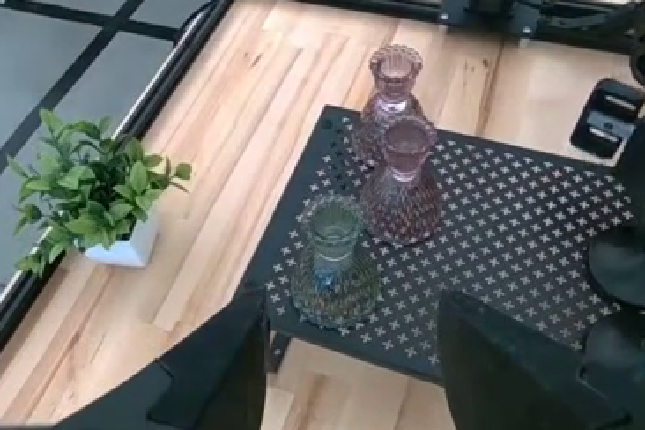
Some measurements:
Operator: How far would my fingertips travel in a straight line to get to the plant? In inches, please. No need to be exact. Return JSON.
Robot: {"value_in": 18}
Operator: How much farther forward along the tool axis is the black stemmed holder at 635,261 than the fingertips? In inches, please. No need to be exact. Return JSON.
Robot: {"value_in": 11}
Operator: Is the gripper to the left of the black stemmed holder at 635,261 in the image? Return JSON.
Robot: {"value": true}
